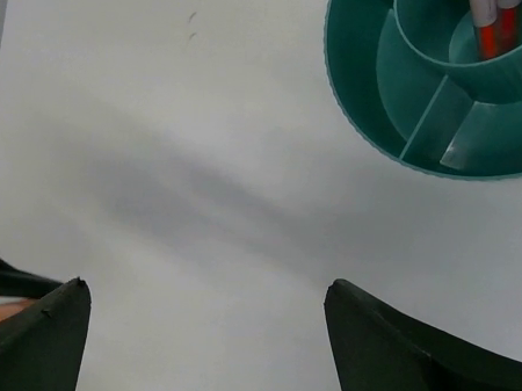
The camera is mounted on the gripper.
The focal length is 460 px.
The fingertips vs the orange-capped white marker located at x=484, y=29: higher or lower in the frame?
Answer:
Lower.
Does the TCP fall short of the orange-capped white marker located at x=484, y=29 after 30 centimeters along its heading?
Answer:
No.
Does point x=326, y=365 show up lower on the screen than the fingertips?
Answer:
Yes.
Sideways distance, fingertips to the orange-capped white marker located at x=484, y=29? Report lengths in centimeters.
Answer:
12.6 centimeters right.
